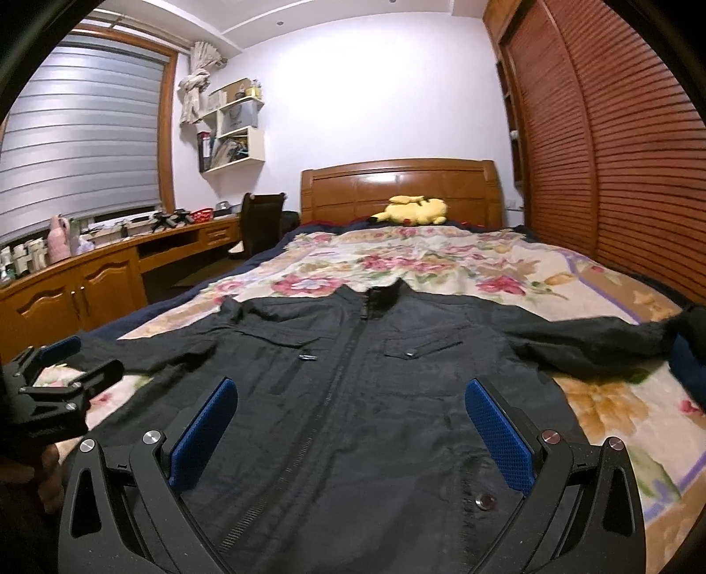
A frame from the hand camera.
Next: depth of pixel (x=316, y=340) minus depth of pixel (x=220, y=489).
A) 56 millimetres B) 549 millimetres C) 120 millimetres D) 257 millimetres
D

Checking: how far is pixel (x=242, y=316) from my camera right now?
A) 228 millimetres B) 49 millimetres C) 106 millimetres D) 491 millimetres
D

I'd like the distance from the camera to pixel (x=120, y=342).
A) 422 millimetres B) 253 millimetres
A

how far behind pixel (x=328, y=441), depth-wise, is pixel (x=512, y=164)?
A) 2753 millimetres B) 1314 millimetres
B

